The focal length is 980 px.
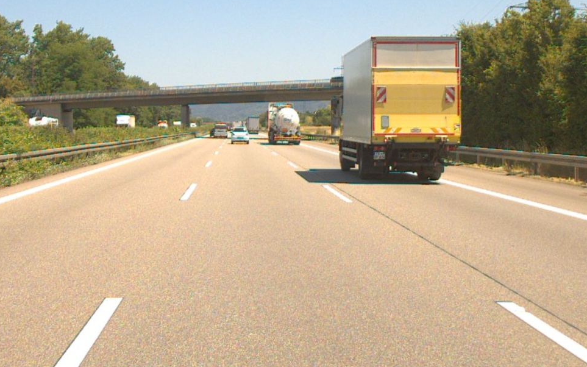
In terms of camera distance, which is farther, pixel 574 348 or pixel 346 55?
pixel 346 55

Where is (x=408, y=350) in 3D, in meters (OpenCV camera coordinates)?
(0.80, 1.10, 6.95)

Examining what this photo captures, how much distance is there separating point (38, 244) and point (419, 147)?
745 inches

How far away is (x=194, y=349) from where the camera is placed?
22.3ft

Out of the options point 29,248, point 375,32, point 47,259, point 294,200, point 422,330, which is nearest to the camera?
point 422,330

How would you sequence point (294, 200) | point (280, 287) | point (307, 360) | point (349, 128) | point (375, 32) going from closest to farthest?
point (307, 360), point (280, 287), point (294, 200), point (375, 32), point (349, 128)

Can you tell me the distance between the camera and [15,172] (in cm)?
2551

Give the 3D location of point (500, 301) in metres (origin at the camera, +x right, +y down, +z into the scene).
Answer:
(1.83, 1.00, 8.90)

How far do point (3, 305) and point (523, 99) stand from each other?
126ft

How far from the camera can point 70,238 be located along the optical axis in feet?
43.9

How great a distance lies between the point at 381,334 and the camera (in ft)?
24.3

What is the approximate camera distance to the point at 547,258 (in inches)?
466

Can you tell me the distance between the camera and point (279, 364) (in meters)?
6.45

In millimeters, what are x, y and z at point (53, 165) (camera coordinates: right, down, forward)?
(-7658, -550, 31255)

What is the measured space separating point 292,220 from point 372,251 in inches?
155

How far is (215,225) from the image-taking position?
50.3 feet

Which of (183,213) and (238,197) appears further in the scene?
(238,197)

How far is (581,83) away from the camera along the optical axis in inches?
1430

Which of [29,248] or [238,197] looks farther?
[238,197]

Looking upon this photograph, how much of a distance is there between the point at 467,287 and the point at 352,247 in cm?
316

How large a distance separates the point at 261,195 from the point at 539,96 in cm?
2300

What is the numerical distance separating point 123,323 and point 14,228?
284 inches

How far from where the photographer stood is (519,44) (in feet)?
150
